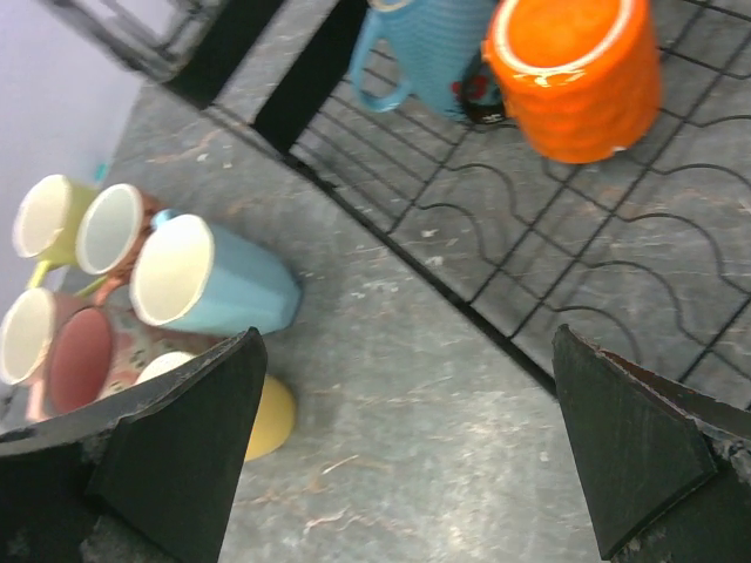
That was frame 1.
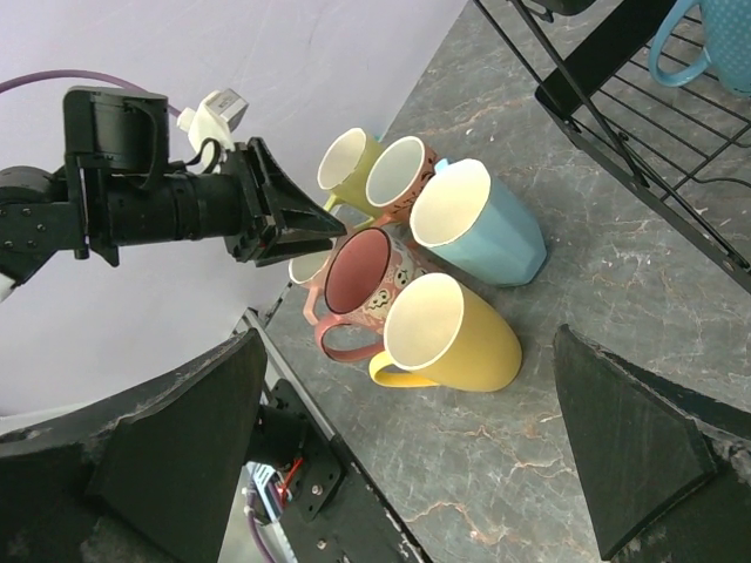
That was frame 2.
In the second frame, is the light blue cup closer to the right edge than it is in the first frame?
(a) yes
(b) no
(a)
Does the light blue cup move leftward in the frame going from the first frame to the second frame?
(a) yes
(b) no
(b)
